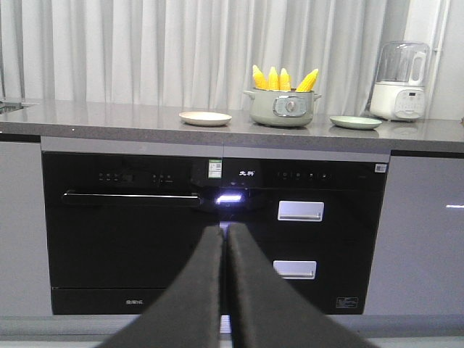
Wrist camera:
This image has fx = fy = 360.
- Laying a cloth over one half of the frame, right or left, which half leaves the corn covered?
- right
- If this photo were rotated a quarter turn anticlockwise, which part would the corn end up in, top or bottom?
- top
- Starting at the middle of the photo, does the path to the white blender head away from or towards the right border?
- towards
